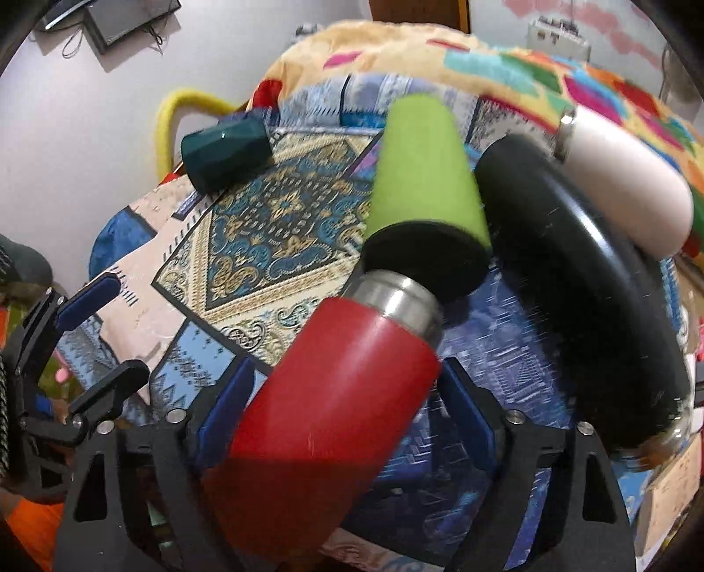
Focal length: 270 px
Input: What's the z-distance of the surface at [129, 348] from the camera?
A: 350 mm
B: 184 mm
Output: B
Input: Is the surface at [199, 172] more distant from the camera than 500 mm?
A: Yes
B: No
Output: B
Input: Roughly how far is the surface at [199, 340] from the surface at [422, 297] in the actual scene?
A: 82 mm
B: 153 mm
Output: B
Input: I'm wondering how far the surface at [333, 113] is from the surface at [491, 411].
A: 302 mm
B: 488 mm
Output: B
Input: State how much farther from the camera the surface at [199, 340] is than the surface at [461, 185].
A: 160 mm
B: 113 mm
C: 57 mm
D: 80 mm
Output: C
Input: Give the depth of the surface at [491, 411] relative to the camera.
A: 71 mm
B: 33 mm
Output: A
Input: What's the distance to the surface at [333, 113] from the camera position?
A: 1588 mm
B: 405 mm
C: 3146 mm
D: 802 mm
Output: B
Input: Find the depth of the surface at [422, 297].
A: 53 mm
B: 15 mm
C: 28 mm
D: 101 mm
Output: D
